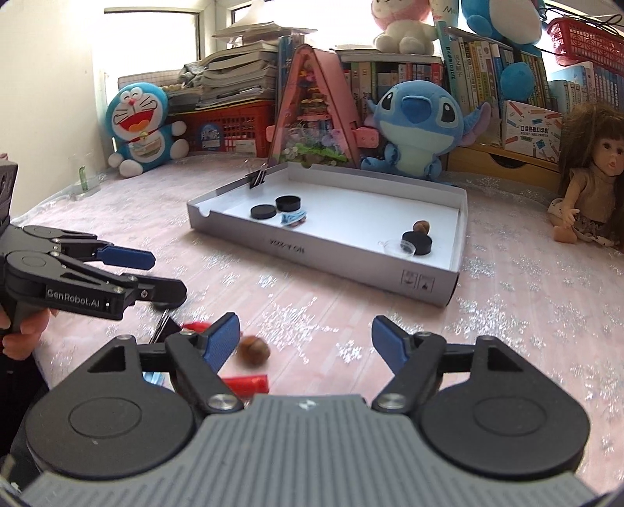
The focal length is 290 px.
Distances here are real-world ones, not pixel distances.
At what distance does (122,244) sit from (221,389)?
0.34 m

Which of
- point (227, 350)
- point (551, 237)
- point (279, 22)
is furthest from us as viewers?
point (279, 22)

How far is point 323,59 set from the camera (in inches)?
16.23

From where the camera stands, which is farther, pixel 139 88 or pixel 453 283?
pixel 139 88

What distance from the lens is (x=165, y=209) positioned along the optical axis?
0.41 meters

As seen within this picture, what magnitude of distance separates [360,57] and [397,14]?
0.524ft

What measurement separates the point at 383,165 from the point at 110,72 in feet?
2.52

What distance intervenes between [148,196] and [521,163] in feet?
2.25

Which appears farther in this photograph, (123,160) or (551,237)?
(123,160)

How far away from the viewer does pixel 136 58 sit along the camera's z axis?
1.990 ft

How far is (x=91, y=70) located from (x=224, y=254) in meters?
0.67

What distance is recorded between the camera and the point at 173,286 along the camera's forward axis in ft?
0.69

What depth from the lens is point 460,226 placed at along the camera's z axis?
0.31 meters

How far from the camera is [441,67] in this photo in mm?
415

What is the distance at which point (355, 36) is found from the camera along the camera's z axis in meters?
0.60

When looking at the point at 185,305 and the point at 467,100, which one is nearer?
the point at 185,305

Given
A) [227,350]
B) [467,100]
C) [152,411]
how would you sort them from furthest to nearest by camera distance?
[467,100] > [227,350] > [152,411]

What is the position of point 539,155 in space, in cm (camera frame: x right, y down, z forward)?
(42.2, -17.1, 38.7)

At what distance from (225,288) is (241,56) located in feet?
1.79

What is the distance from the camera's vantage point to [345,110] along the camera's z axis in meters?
0.47

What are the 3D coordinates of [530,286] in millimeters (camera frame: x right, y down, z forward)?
(220, 38, 225)

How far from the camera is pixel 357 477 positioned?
3.6 cm

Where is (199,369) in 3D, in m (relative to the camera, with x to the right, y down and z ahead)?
(-0.029, 0.032, 0.069)
